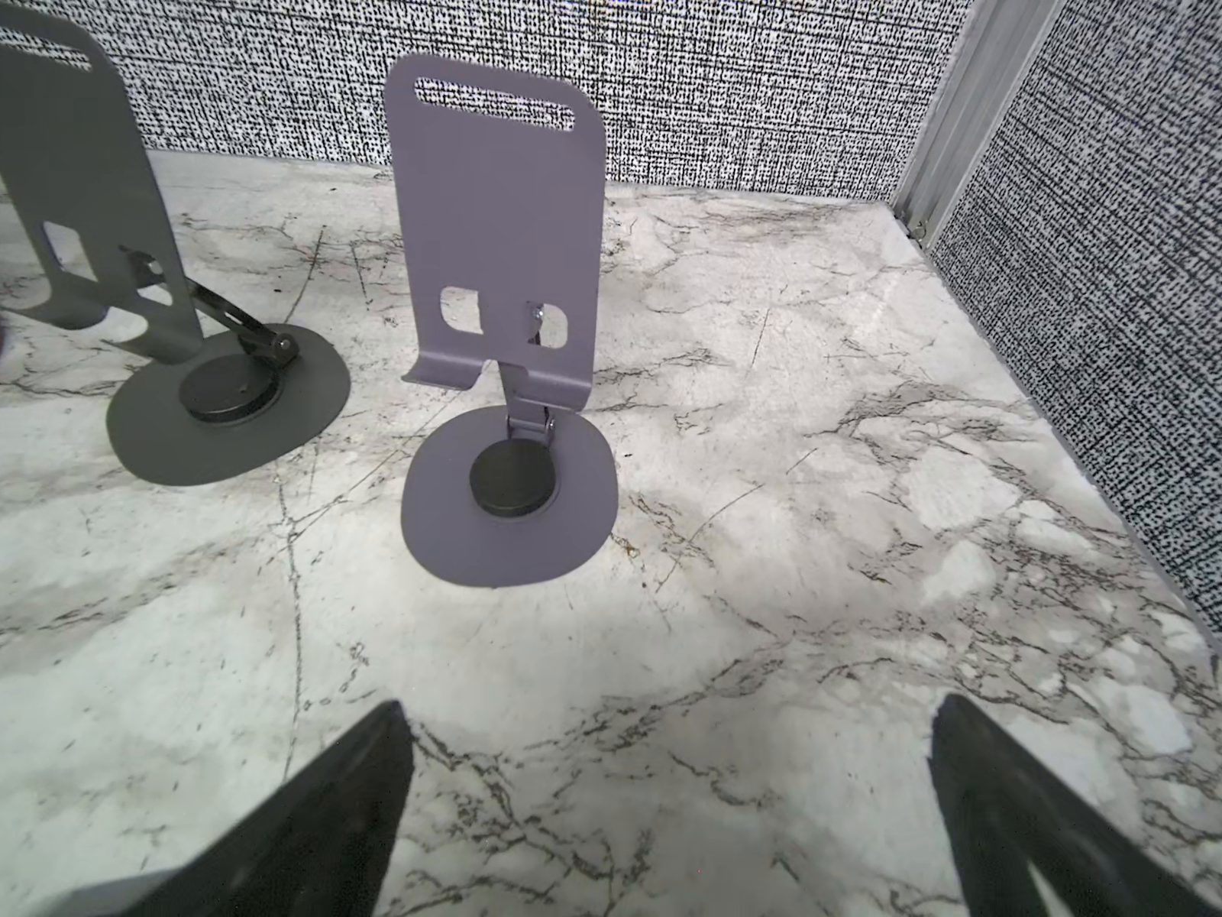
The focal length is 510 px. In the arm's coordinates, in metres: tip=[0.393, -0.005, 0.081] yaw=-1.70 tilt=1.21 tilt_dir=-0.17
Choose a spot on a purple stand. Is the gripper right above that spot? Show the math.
Purple stand: pixel (499, 240)
Going straight down, the gripper lands at: (629, 807)
Offset right in the image ≈ -0.048 m
Offset up in the image ≈ 0.111 m
Image right, in the arm's axes = (cos(yaw), sin(yaw)) = (cos(-1.70), sin(-1.70)) = (-0.129, -0.992)
Image up, in the arm's axes = (-sin(yaw), cos(yaw)) = (0.992, -0.129)
Move = offset right × image right + offset up × image up = -0.048 × (-0.129, -0.992) + 0.111 × (0.992, -0.129) = (0.116, 0.033) m
New position = tip + move = (0.393, -0.005) + (0.116, 0.033) = (0.509, 0.028) m
Distance to move = √(0.116² + 0.033²) = 0.121 m
Lined up (within 0.02 m)? 0.121 ≥ 0.02, so no
